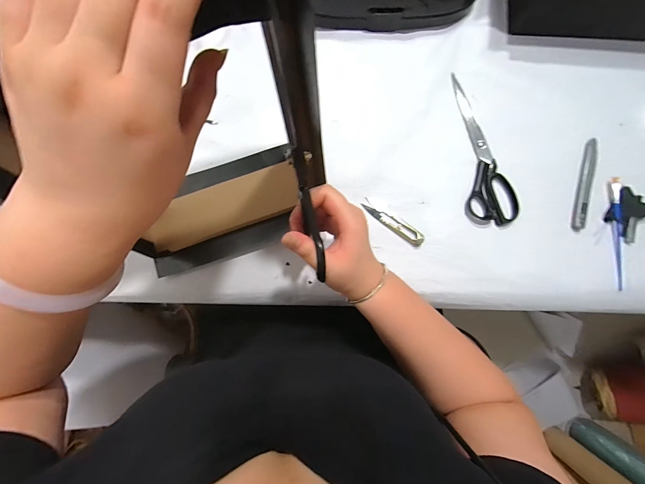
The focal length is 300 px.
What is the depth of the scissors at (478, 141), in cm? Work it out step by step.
Edge pixels: (450, 77), (518, 213)
Actual size across the view ≈ 22.8 cm
Apparent size = sqrt((518 - 450)^2 + (213 - 77)^2) = 152 px
Depth = focal length * actual size / apparent size = 300 * 22.8 / 152 = 45.0 cm
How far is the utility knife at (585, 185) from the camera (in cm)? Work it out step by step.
Edge pixels: (593, 138), (576, 232)
Actual size across the view ≈ 14.2 cm
Apparent size = sqrt((593 - 576)^2 + (232 - 138)^2) = 96 px
Depth = focal length * actual size / apparent size = 300 * 14.2 / 96 = 44.4 cm
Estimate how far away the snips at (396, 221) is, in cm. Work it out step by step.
Edge pixels: (361, 202), (422, 245)
Actual size across the view ≈ 10.8 cm
Apparent size = sqrt((422 - 361)^2 + (245 - 202)^2) = 75 px
Depth = focal length * actual size / apparent size = 300 * 10.8 / 75 = 43.2 cm
